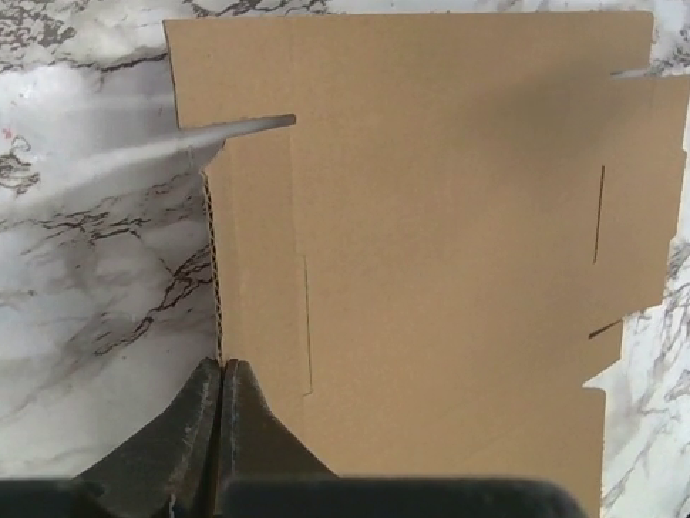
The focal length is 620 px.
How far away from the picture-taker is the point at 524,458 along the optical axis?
12.46 inches

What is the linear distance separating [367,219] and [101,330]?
0.316 feet

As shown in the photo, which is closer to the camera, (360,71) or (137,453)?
(137,453)

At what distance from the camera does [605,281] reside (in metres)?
0.344

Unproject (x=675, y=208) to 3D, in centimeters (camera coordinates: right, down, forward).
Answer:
(18.7, -2.8, 38.5)

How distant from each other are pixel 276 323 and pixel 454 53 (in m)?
0.119

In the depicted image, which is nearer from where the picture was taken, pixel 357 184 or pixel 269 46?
pixel 269 46

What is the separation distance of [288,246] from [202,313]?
0.130ft

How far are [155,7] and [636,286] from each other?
301 mm

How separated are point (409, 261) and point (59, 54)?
0.449 feet

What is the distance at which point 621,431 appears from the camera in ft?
1.314

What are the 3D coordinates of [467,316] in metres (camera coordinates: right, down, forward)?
(0.050, 0.024, 0.266)

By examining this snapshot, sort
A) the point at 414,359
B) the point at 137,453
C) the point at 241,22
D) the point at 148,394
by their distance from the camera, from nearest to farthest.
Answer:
the point at 137,453, the point at 241,22, the point at 148,394, the point at 414,359

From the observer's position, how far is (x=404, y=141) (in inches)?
8.80

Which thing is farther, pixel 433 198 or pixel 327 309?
pixel 433 198

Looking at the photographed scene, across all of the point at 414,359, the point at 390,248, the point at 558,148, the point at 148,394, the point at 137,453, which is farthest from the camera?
the point at 558,148

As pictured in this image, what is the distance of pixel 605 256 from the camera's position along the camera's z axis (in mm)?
340

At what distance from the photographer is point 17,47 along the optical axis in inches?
6.28

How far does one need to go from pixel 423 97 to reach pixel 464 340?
10.3 cm

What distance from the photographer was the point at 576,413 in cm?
34.9

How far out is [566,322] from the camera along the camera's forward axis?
1.064ft

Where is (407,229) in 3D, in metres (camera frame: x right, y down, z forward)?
(0.022, -0.010, 0.232)

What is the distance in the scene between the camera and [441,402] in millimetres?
263
